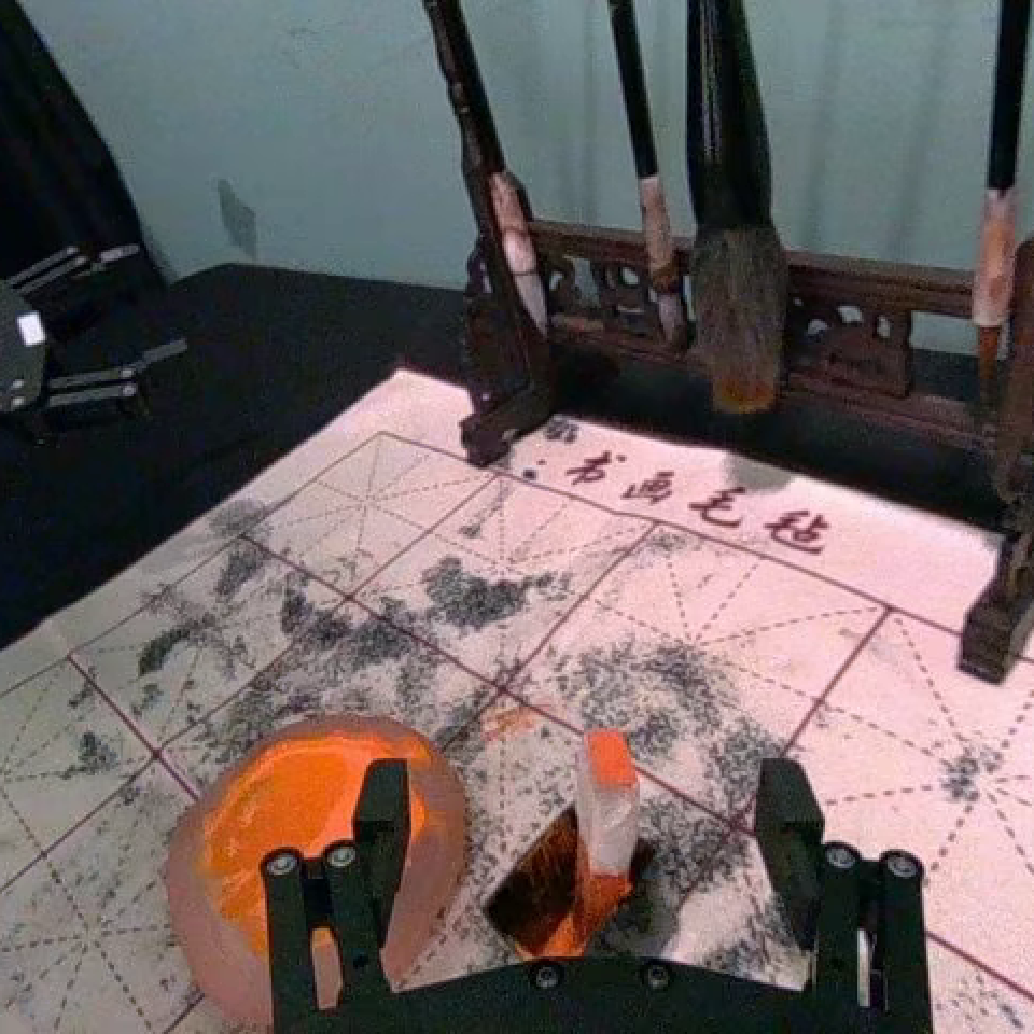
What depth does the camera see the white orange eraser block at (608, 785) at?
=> roughly 7.1 inches
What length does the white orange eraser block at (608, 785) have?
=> roughly 1.2 inches
